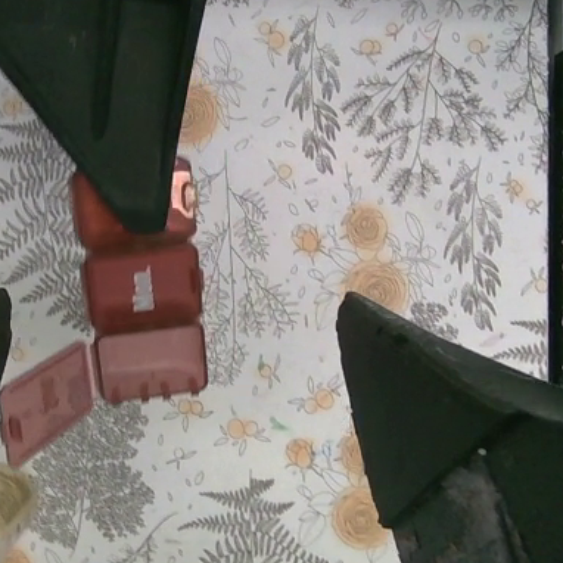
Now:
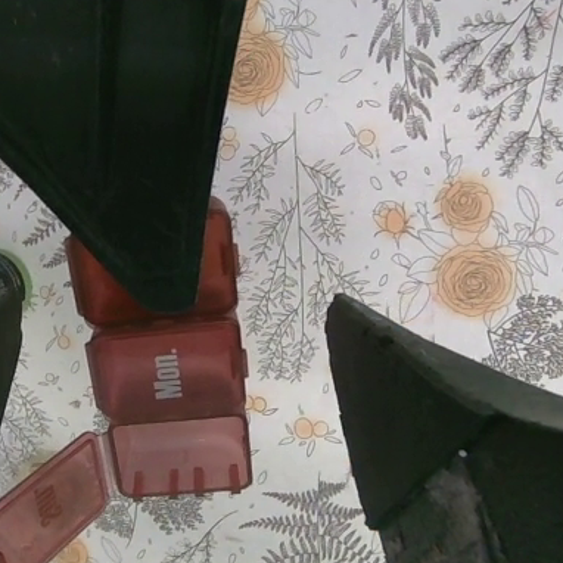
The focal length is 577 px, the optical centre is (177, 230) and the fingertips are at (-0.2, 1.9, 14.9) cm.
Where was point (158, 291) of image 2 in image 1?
[138, 214]
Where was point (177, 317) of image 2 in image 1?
[151, 243]
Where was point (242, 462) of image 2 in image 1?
[200, 378]
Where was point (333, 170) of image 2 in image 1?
[258, 198]
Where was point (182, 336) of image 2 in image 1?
[154, 258]
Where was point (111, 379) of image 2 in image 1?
[99, 294]
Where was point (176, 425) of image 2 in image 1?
[147, 336]
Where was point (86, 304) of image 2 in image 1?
[82, 233]
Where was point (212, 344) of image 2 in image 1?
[177, 264]
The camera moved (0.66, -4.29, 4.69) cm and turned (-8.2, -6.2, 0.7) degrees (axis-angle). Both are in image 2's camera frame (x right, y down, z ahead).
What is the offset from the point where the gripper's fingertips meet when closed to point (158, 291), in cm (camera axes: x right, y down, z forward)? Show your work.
In image 1: (138, 214)
Lens distortion: small
With the camera's turn undone = (138, 214) rotated by (8.2, 6.2, -0.7) degrees = (200, 131)
Parallax in y = 131 - 291 = -160 px
Pixels from centre = 131 - 230 = -99 px
Depth = (focal length · move down - pixels from centre · move ahead) / parallax = (577 · (-4.29) - (-99) · 4.69) / (-160) = (-2475.33 - (-464.31)) / (-160) = -2011.02 / (-160) = 12.6 cm
Right of the camera = (x - centre x) · depth / focal length = (158 - 177) · 12.6 / 577 = -0.4 cm
Down from the camera = (y - centre y) · depth / focal length = (291 - 230) · 12.6 / 577 = 1.3 cm
From the fingertips = (right, down, depth) - fingertips = (-0.4, 1.3, 12.6) - (-0.2, 1.9, 14.9) = (-0.2, -0.6, -2.3) cm
If I closed now, would that point be between the fingertips? no
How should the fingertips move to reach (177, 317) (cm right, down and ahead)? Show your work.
In image 1: (151, 243)
Lens distortion: small
With the camera's turn undone = (151, 243) rotated by (8.2, 6.2, -0.7) degrees = (213, 160)
Parallax in y = 160 - 317 = -157 px
Pixels from centre = 160 - 230 = -70 px
Depth = (focal length · move down - pixels from centre · move ahead) / parallax = (577 · (-4.29) - (-70) · 4.69) / (-157) = (-2475.33 - (-328.3)) / (-157) = -2147.03 / (-157) = 13.7 cm
Right of the camera = (x - centre x) · depth / focal length = (177 - 177) · 13.7 / 577 = 0.0 cm
Down from the camera = (y - centre y) · depth / focal length = (317 - 230) · 13.7 / 577 = 2.1 cm
From the fingertips = (right, down, depth) - fingertips = (0.0, 2.1, 13.7) - (-0.2, 1.9, 14.9) = (0.2, 0.2, -1.2) cm
If I closed now, would that point be between the fingertips? yes
